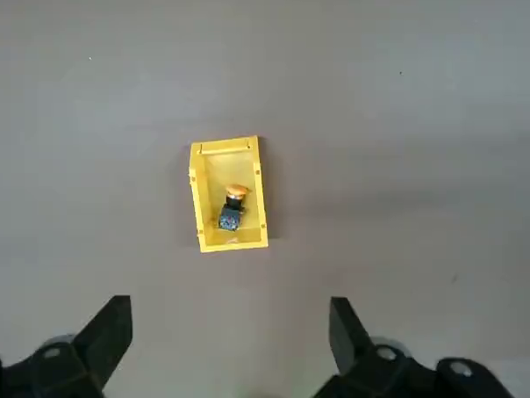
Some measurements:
Where does the orange-capped bottle located at x=231, y=208 sit laterally compared with the fingertips? Report lengths in m. Number only. Use signs: + is left.
0.033
tcp to the orange-capped bottle located at x=231, y=208 along the approach axis, how far
Report lengths in m. Number only.
0.436
